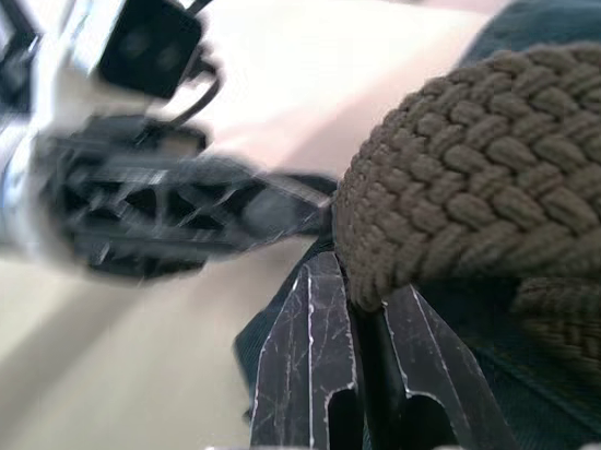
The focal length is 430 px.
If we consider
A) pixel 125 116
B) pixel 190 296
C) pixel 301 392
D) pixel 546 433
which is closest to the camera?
pixel 301 392

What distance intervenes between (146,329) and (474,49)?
21.4 cm

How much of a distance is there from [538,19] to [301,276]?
196mm

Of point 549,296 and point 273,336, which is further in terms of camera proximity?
point 549,296

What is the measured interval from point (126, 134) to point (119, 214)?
0.03m

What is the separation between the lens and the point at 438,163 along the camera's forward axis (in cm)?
6.4

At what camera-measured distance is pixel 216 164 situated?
0.391ft

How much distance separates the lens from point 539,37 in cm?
19.1

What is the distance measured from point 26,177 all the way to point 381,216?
13.2 centimetres

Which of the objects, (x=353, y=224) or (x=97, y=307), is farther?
(x=97, y=307)

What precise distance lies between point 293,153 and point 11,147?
13.6 centimetres

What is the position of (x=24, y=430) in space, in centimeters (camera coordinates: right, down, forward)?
(-13.7, 10.2, 21.9)

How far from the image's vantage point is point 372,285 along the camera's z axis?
6.9 cm

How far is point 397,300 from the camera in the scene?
7.2 cm

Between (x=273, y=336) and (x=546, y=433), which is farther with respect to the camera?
(x=546, y=433)

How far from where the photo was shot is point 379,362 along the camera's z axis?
6.6 cm

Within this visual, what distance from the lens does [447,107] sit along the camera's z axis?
6.6 centimetres

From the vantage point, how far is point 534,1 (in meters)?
0.21

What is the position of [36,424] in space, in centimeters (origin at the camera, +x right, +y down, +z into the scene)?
(-13.0, 9.9, 21.7)

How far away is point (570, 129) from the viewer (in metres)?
0.06

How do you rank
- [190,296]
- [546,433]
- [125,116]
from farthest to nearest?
[190,296] → [125,116] → [546,433]

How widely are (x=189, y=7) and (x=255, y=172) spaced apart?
3.51 inches

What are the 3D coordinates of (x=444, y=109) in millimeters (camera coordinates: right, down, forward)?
(23, -18, 67)
